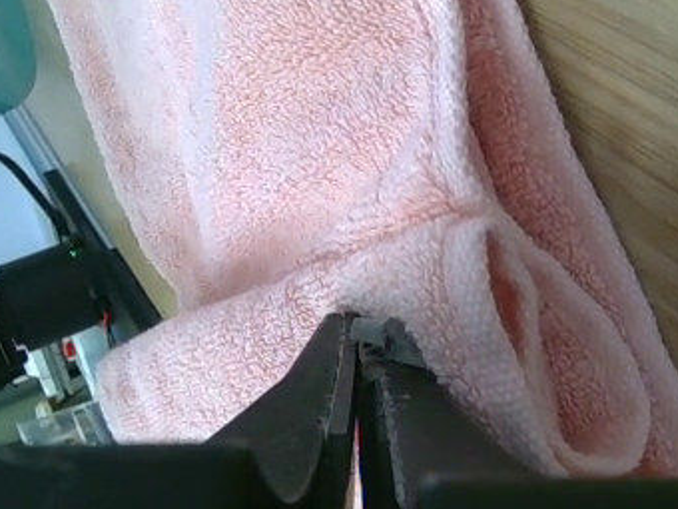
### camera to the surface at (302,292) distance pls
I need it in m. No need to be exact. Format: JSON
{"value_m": 0.15}

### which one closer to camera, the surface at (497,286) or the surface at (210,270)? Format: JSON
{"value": "surface at (497,286)"}

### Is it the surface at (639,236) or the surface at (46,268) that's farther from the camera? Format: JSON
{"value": "surface at (46,268)"}

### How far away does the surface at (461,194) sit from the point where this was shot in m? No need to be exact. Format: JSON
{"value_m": 0.12}

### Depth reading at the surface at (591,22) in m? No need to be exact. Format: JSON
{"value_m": 0.10}

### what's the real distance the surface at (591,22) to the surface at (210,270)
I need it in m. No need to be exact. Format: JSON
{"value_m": 0.12}

